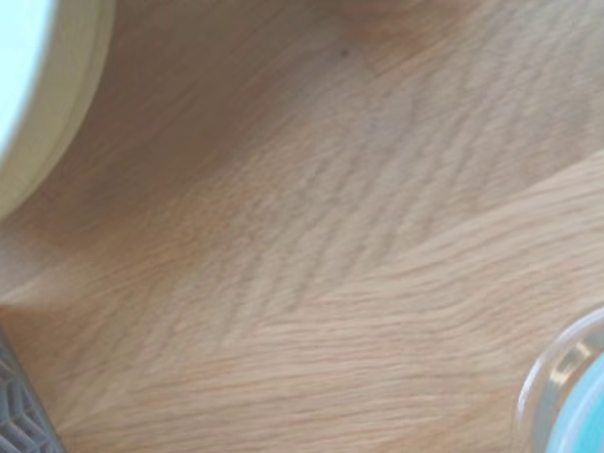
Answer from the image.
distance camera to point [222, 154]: 26.4 cm
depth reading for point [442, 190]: 24.6 cm
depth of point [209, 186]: 26.6 cm
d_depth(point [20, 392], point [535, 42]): 4.4 cm
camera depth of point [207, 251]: 26.7 cm
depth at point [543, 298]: 24.1 cm
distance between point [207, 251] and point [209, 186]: 2.2 cm
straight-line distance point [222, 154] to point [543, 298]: 11.1 cm
